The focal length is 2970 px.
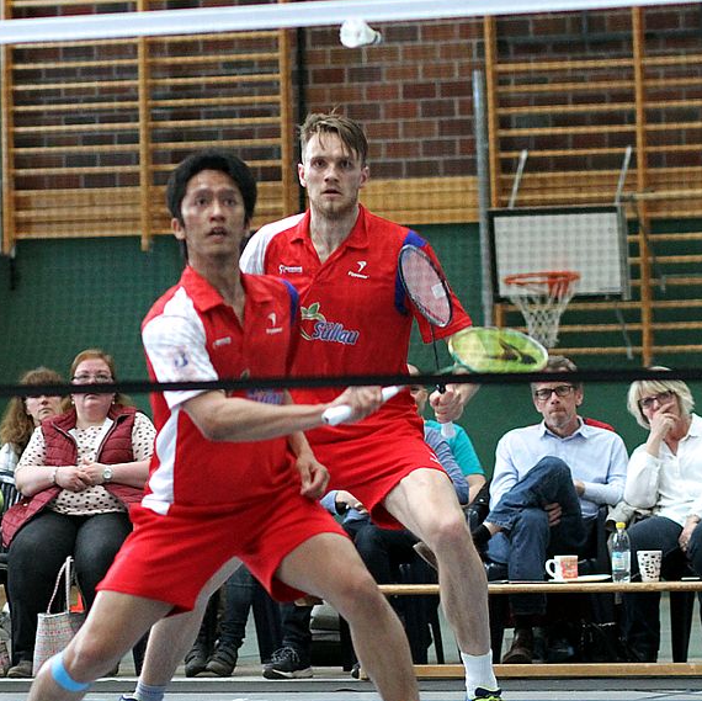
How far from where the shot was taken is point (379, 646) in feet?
23.3

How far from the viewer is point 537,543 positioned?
12684mm

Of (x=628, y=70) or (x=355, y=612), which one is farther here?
(x=628, y=70)

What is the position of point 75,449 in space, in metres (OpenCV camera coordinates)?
(-1.24, 0.44, 13.34)

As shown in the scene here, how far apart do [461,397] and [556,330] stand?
37.7ft

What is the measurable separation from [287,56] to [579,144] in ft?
7.17

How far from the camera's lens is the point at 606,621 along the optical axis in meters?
12.9

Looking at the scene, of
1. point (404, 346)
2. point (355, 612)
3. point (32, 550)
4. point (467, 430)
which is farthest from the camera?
point (467, 430)

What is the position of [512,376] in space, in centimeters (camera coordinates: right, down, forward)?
(36, 6, 664)

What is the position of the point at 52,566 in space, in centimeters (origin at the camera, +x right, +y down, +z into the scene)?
(-130, 94, 1297)

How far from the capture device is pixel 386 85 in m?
20.8

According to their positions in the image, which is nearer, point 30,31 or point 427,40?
point 30,31

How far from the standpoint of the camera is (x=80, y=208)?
20947mm

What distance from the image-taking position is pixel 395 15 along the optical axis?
29.8 feet

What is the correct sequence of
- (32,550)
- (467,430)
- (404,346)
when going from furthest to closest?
(467,430) → (32,550) → (404,346)

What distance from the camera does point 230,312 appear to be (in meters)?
7.17

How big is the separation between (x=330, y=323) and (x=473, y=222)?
12.1 metres

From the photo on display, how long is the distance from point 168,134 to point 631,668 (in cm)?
1013

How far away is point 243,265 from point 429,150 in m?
11.9

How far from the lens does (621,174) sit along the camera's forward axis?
20.7 metres

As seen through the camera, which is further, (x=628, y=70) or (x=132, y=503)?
(x=628, y=70)

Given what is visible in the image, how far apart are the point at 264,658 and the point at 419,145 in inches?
325

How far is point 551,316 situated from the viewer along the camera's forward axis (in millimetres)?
19741
